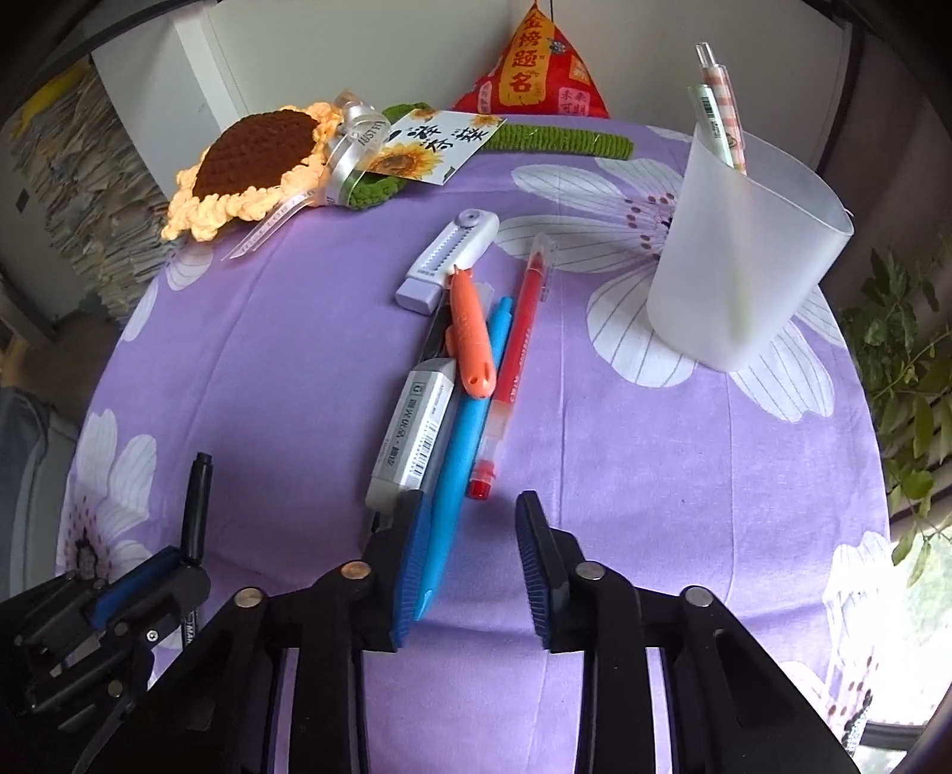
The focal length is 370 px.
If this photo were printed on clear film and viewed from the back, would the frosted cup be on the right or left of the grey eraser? left
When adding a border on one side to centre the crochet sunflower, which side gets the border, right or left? left
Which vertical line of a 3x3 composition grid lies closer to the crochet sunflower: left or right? left
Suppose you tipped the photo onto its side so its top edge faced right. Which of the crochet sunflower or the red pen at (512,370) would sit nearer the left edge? the red pen
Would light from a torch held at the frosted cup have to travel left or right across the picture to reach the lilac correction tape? left
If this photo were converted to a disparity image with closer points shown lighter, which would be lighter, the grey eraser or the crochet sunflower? the grey eraser
